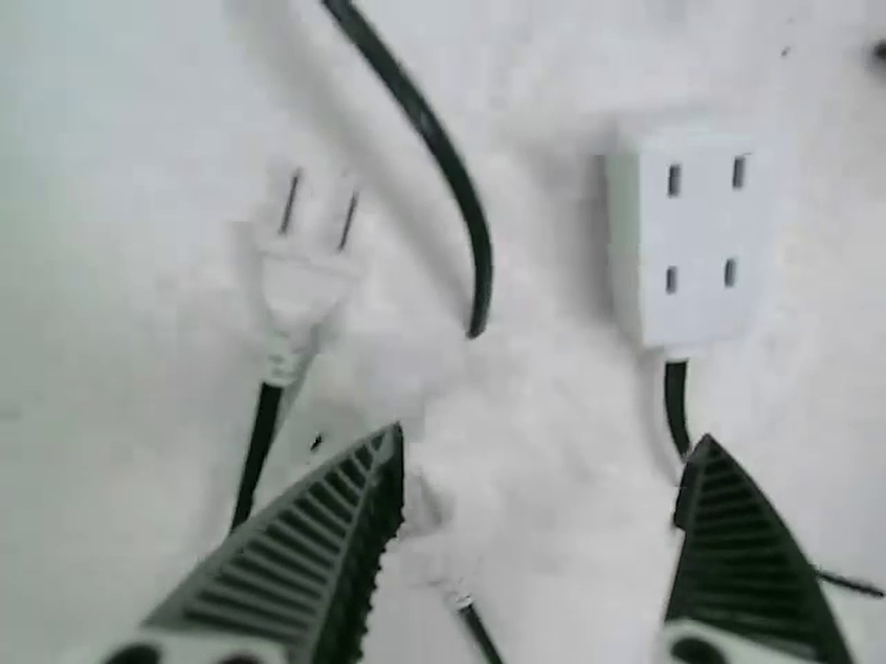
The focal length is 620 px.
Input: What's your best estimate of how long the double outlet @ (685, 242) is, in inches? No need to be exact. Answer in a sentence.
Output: In the real world, the longest dimension of the double outlet @ (685, 242) is about 2 inches.
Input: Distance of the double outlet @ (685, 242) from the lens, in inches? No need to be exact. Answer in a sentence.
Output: Seen from the camera, the double outlet @ (685, 242) lies at a depth of 5 inches.
